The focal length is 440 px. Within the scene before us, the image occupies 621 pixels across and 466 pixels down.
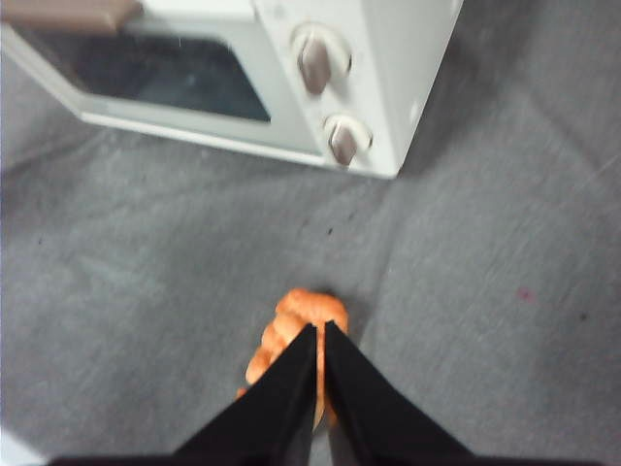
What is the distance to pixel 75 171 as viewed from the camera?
48.7cm

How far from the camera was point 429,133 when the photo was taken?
391 millimetres

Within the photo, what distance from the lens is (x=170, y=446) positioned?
0.33 meters

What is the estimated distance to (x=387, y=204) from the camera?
0.37 metres

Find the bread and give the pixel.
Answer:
(293,332)

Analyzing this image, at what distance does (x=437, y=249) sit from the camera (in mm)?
342

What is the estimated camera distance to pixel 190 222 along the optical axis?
1.358 ft

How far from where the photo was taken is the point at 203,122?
401 millimetres

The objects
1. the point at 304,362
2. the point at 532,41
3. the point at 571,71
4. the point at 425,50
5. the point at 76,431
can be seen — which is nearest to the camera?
the point at 304,362

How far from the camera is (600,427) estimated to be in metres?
0.27

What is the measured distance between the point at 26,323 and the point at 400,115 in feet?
1.26

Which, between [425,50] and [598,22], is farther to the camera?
[598,22]

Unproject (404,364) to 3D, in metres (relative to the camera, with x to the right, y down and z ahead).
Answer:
(0.061, 0.094, 0.310)

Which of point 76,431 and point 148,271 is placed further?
point 148,271

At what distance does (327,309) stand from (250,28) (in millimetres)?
187

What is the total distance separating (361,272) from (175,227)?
18.7cm

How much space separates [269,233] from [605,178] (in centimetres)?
27.0

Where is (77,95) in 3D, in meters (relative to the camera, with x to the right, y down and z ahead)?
(-0.247, -0.139, 0.450)
